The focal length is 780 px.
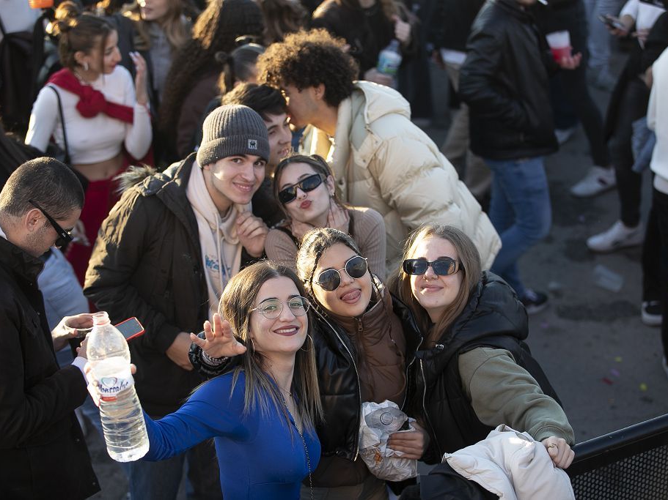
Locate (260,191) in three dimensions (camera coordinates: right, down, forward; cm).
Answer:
(-35, -28, 369)

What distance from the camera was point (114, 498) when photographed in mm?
4139

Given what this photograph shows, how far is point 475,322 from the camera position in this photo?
2.82 meters

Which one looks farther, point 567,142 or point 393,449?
point 567,142

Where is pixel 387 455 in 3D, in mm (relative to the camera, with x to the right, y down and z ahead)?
(198, 761, 2888)

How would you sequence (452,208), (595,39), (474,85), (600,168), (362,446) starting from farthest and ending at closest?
(595,39) → (600,168) → (474,85) → (452,208) → (362,446)

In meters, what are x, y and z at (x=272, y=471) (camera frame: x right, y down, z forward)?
(-0.20, 0.72, 2.55)

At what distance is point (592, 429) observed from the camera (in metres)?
4.65

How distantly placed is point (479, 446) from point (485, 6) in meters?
3.71

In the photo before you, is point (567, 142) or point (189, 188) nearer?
point (189, 188)

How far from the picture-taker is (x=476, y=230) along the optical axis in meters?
4.02

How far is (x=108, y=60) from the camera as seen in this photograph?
15.2 feet

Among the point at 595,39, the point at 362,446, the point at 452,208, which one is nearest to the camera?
the point at 362,446

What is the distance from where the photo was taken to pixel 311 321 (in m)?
2.86

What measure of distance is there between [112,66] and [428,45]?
4.61 meters

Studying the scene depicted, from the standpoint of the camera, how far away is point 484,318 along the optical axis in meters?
2.83

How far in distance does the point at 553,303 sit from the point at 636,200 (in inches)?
45.2

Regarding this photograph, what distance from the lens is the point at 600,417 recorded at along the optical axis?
474 cm

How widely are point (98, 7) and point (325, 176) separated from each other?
375 cm

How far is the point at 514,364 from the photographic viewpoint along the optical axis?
268cm

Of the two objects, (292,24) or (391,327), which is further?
(292,24)

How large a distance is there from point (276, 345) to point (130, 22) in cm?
383

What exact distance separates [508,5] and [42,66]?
3.13 meters
